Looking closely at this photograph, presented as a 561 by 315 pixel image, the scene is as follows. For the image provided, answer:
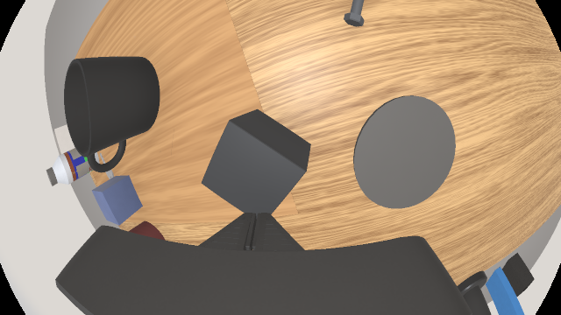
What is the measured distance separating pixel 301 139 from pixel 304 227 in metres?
0.092

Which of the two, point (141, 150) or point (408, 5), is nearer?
point (408, 5)

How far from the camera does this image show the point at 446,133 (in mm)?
111

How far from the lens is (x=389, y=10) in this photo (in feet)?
0.301

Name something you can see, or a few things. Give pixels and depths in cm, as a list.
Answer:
- cube [256,163]: 10.2 cm
- mug [110,104]: 10.0 cm
- bottle [74,167]: 17.4 cm
- coaster [404,151]: 12.5 cm
- key [110,173]: 22.5 cm

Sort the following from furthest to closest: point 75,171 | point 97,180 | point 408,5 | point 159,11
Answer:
1. point 97,180
2. point 75,171
3. point 159,11
4. point 408,5

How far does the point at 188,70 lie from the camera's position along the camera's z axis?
0.460ft

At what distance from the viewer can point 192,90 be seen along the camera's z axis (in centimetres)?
14.7

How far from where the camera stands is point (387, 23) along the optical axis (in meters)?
0.097

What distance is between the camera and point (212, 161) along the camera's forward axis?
4.25 inches

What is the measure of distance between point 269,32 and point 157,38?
0.396 feet

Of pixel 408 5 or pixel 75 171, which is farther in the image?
pixel 75 171

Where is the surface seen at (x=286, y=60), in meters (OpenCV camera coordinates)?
(0.004, -0.071, 0.124)

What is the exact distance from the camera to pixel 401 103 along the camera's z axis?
11.4cm

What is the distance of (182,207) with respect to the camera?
204 millimetres

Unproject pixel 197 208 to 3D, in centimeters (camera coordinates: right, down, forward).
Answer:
(-9.7, 6.0, 19.8)

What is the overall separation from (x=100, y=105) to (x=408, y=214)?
0.938 ft

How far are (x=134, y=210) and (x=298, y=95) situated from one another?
278 millimetres
